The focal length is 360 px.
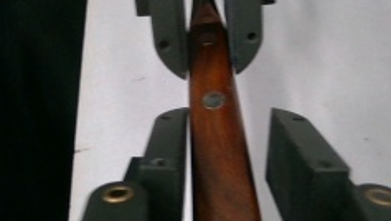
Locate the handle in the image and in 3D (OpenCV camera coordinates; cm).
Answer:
(218,160), at (0.5, 1.1, 7.6)

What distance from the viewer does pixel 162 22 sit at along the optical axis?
9.9cm

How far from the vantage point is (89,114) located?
170 mm

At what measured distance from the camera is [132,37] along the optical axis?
185mm

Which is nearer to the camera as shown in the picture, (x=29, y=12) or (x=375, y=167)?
(x=375, y=167)

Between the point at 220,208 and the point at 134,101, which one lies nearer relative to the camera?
the point at 220,208

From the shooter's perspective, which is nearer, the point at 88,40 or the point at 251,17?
the point at 251,17

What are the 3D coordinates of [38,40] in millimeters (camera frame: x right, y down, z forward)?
(-123, -55, 279)

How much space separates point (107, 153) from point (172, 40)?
0.085 metres

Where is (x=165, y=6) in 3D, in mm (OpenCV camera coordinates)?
(-8, -28, 96)

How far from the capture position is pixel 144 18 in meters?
0.189

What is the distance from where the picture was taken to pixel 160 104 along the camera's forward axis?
0.554 ft

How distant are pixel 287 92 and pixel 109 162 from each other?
0.284 ft

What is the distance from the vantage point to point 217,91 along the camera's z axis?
3.46 inches

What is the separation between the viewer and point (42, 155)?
9.96 inches

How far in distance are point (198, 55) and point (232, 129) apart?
2.6 cm

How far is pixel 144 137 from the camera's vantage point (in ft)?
0.534

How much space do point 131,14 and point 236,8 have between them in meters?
0.106
